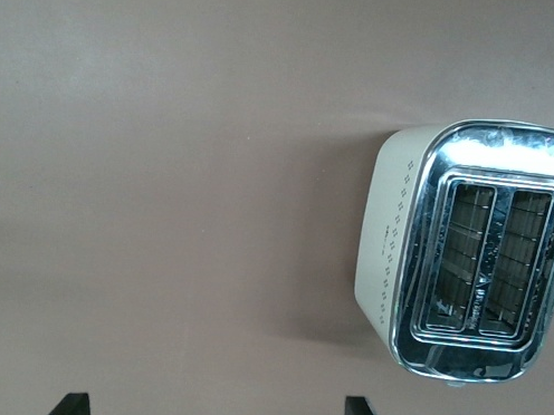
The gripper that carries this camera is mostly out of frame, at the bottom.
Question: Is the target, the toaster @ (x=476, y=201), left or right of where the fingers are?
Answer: Relative to my fingers, the toaster @ (x=476, y=201) is on my right.

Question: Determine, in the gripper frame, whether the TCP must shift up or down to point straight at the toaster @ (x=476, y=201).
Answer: For pointing at the toaster @ (x=476, y=201), the required vertical shift in the tool frame is up.

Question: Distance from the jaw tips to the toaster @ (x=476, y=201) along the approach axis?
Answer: Counting only the direction the gripper points, the toaster @ (x=476, y=201) is ahead of the jaw tips by 257mm.

